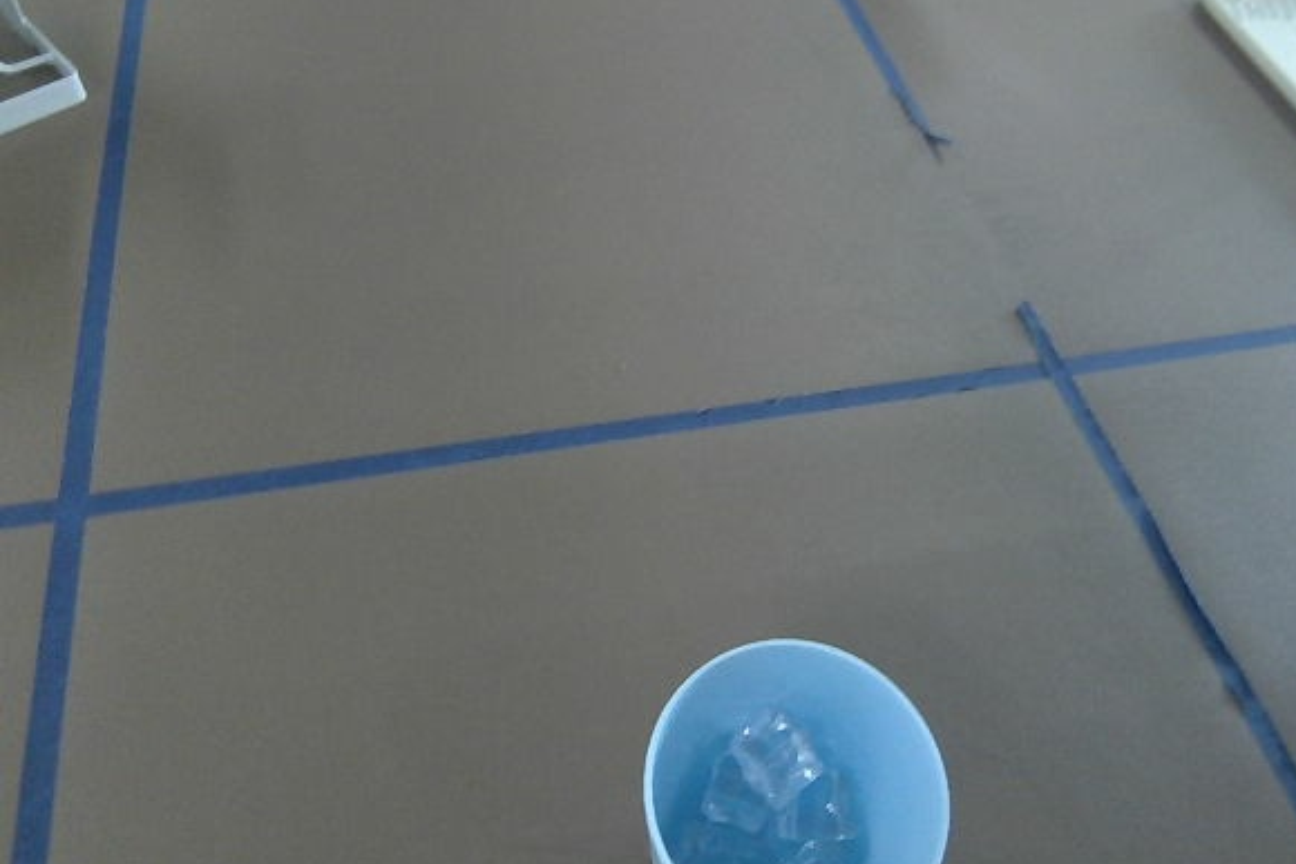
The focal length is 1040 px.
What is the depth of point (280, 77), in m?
0.53
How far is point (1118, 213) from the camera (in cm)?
54.2
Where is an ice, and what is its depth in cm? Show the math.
Position in the image: (772, 749)
Edge pixels: (745, 725), (804, 787)
Size in pixels = √((804 − 745)² + (787 − 725)²) = 86 px
True size ≈ 2.5 cm
Depth = focal length × true size / size in pixels = 1040 × 2.5 / 86 = 30.2 cm
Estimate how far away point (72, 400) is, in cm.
39.9
